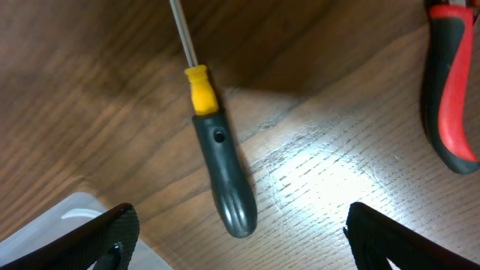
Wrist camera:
Operator: Which ways, and how much each, should the gripper shift so its fingertips land on the red-and-black handle at column 451, row 17? (Unit: inches)
Robot: right: 3.4 inches, up: 2.9 inches, forward: 1.5 inches
Operator: How far is the fingertip position from the yellow-handled screwdriver at column 234, row 198? (Unit: inches)
Robot: about 1.4 inches
